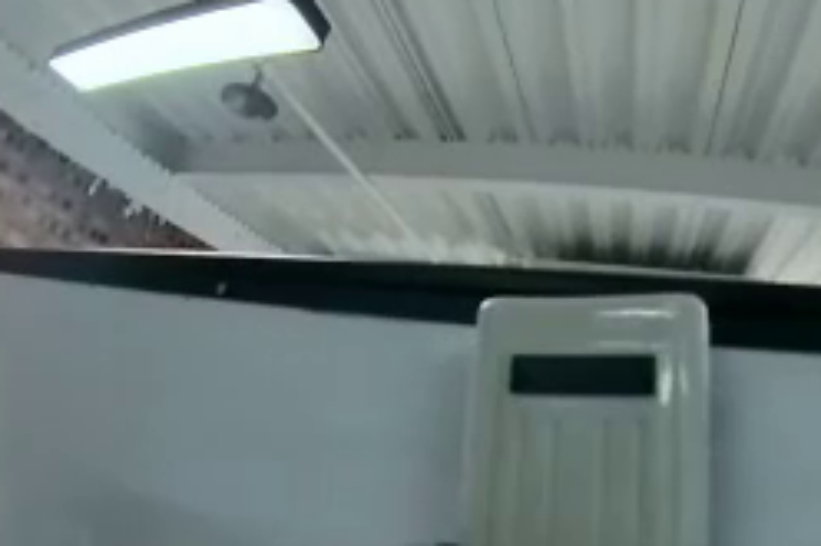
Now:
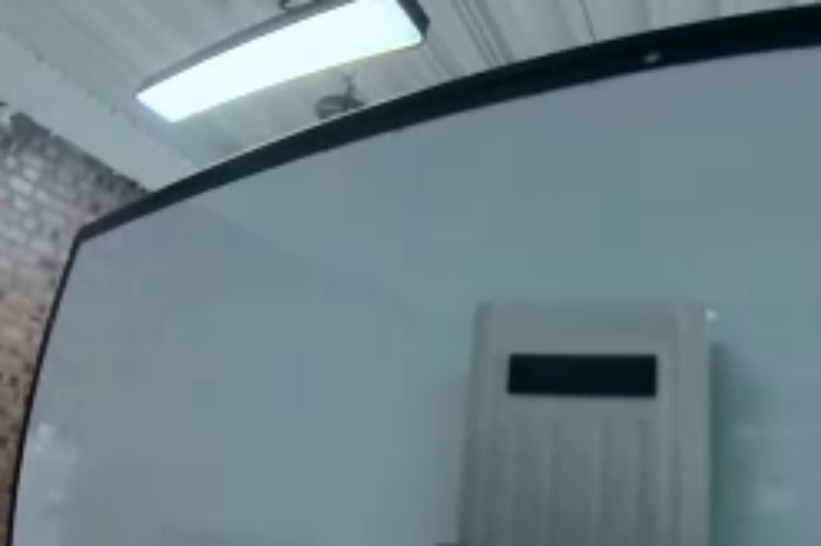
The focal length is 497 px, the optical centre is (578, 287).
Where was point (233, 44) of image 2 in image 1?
[143, 25]
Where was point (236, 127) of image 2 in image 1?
[161, 102]
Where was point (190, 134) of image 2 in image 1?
[107, 102]
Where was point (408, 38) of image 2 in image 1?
[307, 42]
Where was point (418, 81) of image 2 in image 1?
[335, 74]
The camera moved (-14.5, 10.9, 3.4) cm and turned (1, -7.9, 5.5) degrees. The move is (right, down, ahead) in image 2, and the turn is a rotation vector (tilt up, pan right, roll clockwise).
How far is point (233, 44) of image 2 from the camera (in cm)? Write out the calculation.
In image 1: (143, 25)
Lens distortion: too large to triangulate
Estimated depth ≈ 120.4 cm
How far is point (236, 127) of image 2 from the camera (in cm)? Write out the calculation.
In image 1: (161, 102)
Lens distortion: too large to triangulate
Estimated depth ≈ 230.9 cm
